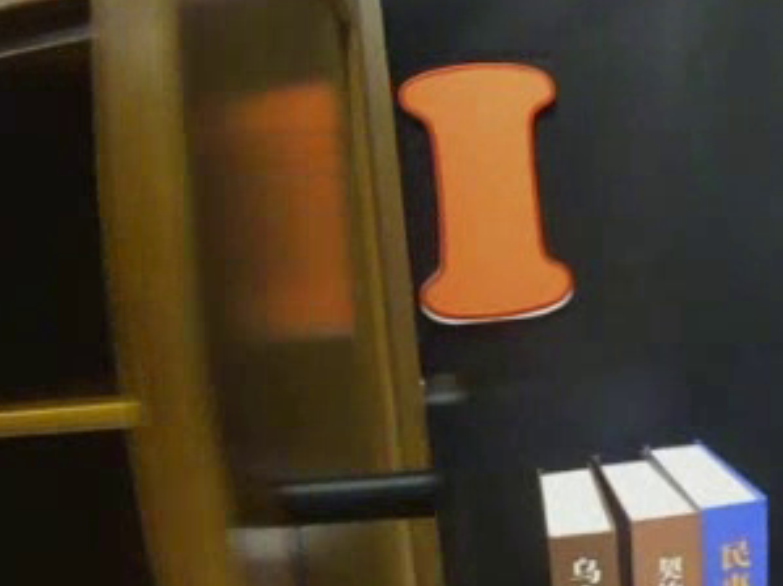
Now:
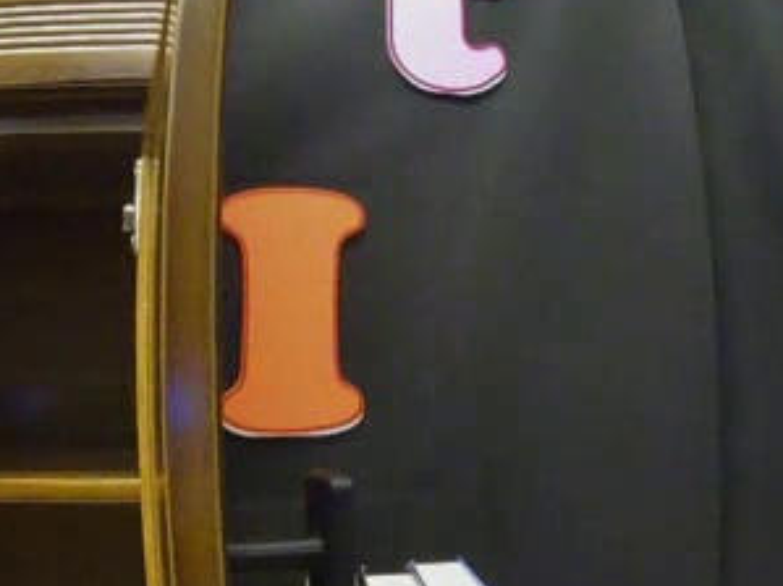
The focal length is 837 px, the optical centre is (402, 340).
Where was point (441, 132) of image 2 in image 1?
out of view
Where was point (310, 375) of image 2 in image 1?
[514, 255]
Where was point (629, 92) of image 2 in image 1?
out of view
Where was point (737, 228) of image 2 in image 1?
out of view
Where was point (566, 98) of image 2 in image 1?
out of view
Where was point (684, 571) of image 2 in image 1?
out of view
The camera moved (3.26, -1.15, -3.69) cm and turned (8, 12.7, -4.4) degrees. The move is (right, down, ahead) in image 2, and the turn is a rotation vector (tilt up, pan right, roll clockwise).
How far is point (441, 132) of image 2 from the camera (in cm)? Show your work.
In image 1: out of view, so can't triangulate
Estimated depth ≈ 101.2 cm
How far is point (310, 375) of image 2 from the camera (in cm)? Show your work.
In image 1: (514, 255)
Lens distortion: too large to triangulate
Estimated depth ≈ 94.8 cm
